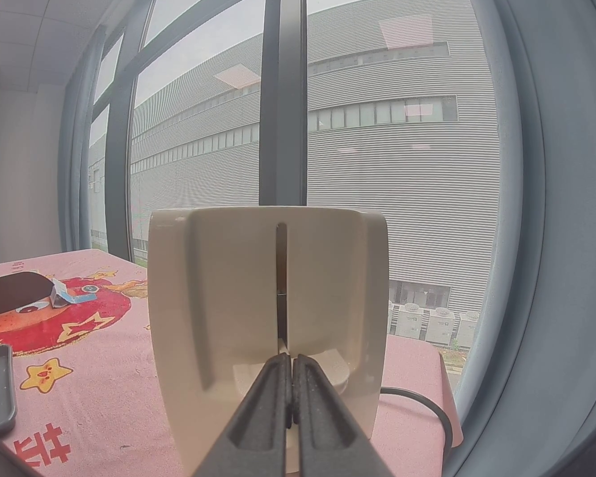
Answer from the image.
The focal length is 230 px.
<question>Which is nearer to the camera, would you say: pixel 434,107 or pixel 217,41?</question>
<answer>pixel 434,107</answer>
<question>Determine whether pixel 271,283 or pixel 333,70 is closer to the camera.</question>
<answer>pixel 271,283</answer>
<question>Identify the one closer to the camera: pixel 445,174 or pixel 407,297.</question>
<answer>pixel 445,174</answer>
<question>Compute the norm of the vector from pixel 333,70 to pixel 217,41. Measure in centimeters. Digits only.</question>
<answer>63.5</answer>
